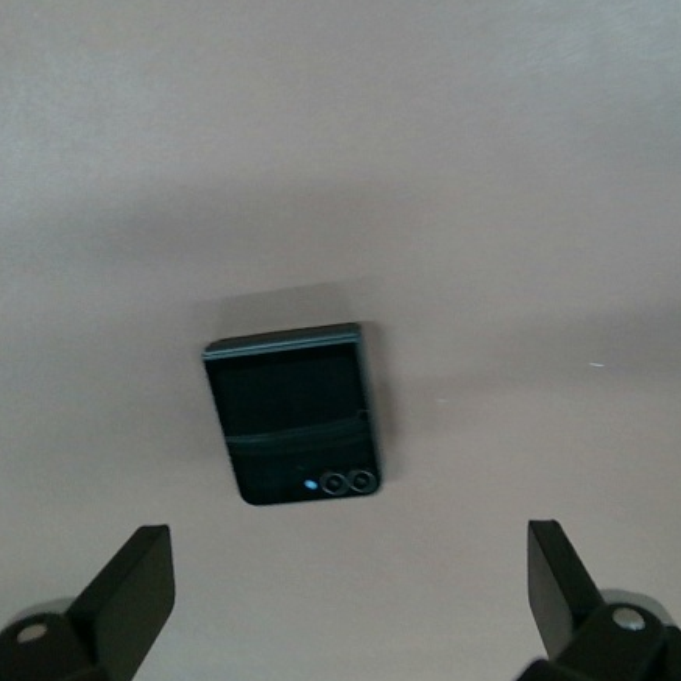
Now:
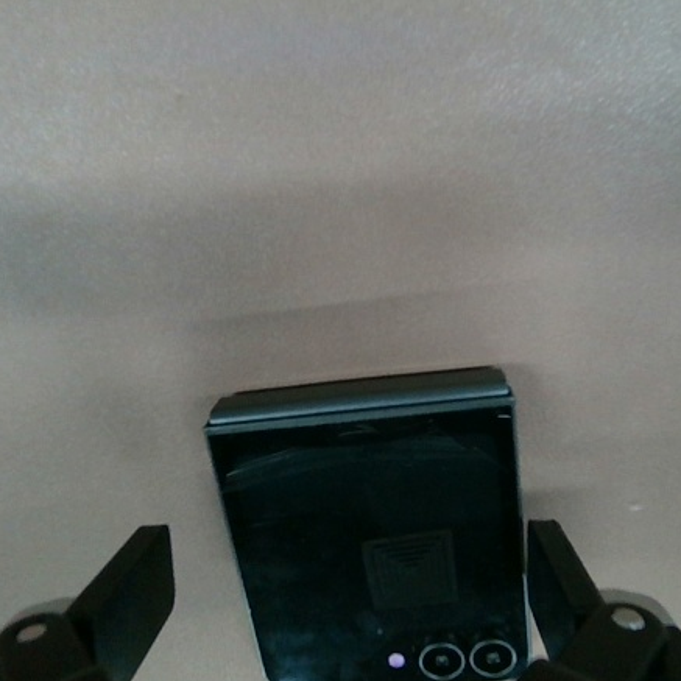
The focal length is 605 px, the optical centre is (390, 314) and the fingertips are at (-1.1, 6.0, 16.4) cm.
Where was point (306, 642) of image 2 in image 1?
[263, 476]
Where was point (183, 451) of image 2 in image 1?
[191, 370]
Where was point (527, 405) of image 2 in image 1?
[374, 342]
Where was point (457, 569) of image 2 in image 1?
[339, 431]
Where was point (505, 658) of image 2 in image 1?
[368, 481]
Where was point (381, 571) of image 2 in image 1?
[299, 433]
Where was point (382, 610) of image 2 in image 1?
[302, 456]
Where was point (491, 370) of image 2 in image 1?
[353, 324]
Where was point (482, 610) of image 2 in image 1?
[354, 453]
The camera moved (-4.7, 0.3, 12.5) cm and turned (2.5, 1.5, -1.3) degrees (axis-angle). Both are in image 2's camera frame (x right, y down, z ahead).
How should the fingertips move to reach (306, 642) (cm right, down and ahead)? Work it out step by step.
Match in image 1: (263, 476)
Lens distortion: small
Without the rotation = (263, 476) rotated by (-2.5, -1.5, 1.3) degrees = (241, 503)
Shift in y = 503 − 642 = -139 px
Pixels from centre = 503 − 314 = 189 px
Depth = (focal length × move down − pixels from centre × move ahead) ÷ shift = (605 × 0.3 − 189 × 12.5) ÷ (-139) = (181.5 − 2362.5) ÷ (-139) = -2181 ÷ (-139) = 15.7 cm
Right of the camera = (x − centre x) × depth ÷ focal length = (306 − 390) × 15.7 ÷ 605 = -2.2 cm
Down from the camera = (y − centre y) × depth ÷ focal length = (642 − 314) × 15.7 ÷ 605 = 8.5 cm
Offset = (right, down, depth) − fingertips = (-2.2, 8.5, 15.7) − (-1.1, 6.0, 16.4) = (-1.1, 2.5, -0.7) cm
Is that point where the fingertips would close? no
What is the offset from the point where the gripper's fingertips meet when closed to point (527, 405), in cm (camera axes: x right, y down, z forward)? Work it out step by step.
Match in image 1: (374, 342)
Lens distortion: small
Without the rotation = (374, 342) rotated by (-2.5, -1.5, 1.3) degrees = (357, 368)
Shift in x = 357 − 527 = -170 px
Pixels from centre = 357 − 390 = -33 px
Depth = (focal length × move right − pixels from centre × move ahead) ÷ shift = (605 × (-4.7) − (-33) × 12.5) ÷ (-170) = (-2843.5 − (-412.5)) ÷ (-170) = -2431 ÷ (-170) = 14.3 cm
Right of the camera = (x − centre x) × depth ÷ focal length = (527 − 390) × 14.3 ÷ 605 = 3.2 cm
Down from the camera = (y − centre y) × depth ÷ focal length = (405 − 314) × 14.3 ÷ 605 = 2.2 cm
Offset = (right, down, depth) − fingertips = (3.2, 2.2, 14.3) − (-1.1, 6.0, 16.4) = (4.3, -3.8, -2.1) cm
Is that point where the fingertips would close? no
